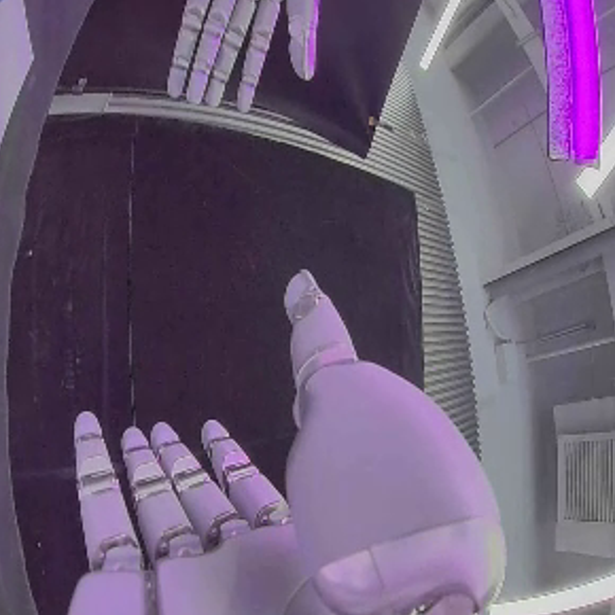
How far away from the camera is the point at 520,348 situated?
70.56 inches

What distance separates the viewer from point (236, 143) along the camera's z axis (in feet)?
2.87

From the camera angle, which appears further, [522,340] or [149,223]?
[522,340]

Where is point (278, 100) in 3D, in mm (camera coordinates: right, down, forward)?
(-109, -657, 1036)

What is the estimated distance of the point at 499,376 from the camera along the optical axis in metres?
1.58

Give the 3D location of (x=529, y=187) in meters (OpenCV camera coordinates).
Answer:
(1.947, -0.911, 2.047)

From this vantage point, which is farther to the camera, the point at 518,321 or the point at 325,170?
the point at 518,321

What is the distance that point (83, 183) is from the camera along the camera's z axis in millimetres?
643

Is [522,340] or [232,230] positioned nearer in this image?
[232,230]

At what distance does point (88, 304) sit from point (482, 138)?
3108mm

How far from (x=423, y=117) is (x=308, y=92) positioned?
3.833 feet

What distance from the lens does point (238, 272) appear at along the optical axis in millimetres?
832

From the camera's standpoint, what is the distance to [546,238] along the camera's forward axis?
1929 millimetres

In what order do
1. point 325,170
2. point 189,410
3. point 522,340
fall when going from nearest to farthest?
point 189,410
point 325,170
point 522,340

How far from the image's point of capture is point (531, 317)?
2.01 metres

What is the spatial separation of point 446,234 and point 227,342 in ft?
4.55

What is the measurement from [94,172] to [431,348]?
4.668 ft

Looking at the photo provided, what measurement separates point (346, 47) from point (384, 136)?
569mm

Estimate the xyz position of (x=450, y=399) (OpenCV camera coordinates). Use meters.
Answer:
(0.728, 0.359, 1.311)

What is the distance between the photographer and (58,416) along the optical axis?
549 millimetres

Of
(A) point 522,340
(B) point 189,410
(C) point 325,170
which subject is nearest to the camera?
(B) point 189,410

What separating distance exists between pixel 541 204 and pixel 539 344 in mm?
966

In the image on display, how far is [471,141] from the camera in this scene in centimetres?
216.3
